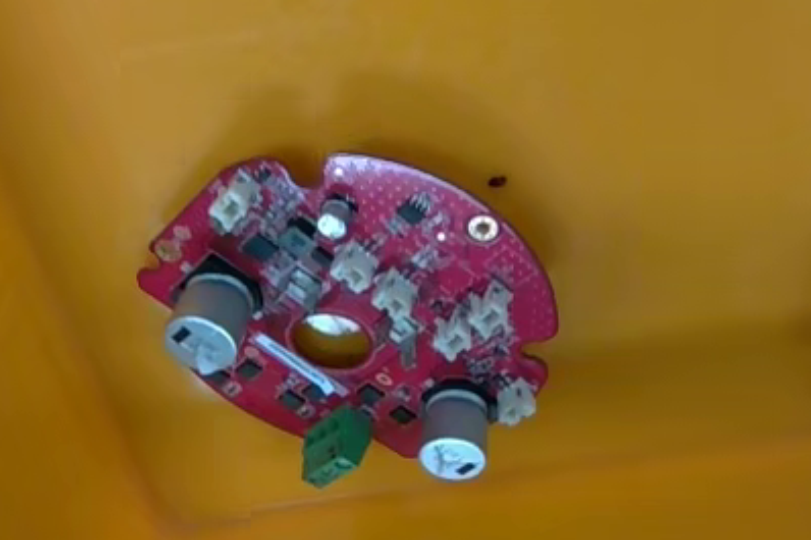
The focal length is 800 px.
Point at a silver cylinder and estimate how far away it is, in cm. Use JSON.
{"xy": [208, 322], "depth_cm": 16.4}
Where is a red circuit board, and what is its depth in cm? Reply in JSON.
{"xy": [439, 251], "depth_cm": 16.9}
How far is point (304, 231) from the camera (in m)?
0.164
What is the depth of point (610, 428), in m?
0.216
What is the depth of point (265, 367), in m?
0.194
